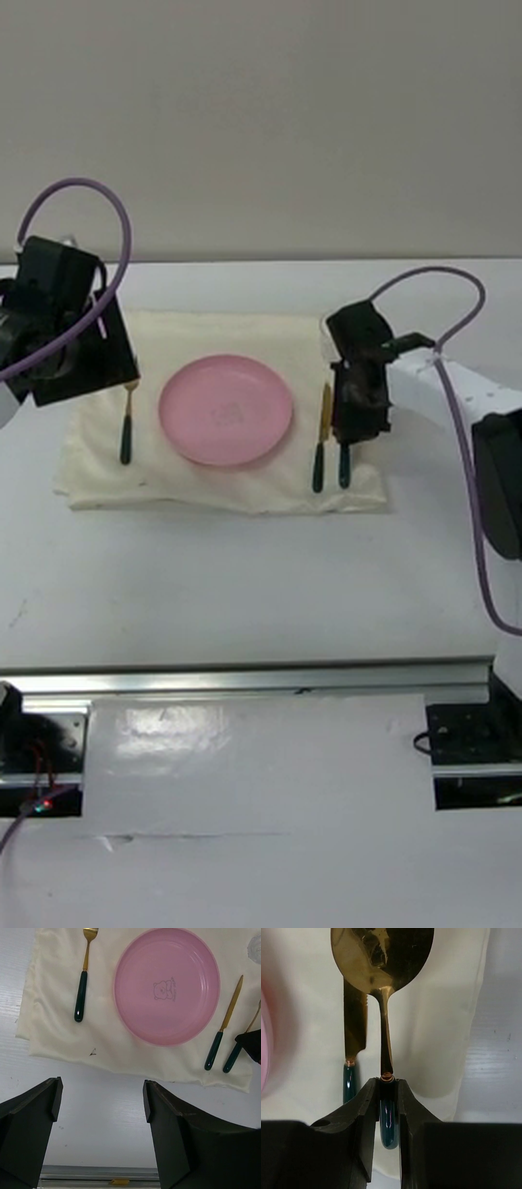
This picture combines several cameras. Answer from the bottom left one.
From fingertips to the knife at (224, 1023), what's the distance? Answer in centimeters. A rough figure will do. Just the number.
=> 37
